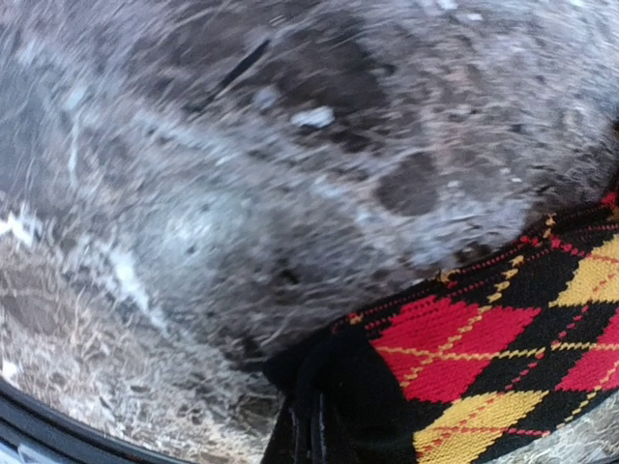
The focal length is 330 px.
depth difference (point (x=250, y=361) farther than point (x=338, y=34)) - 0.026 m
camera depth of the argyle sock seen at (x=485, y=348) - 0.075 m
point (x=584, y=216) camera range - 0.078 m
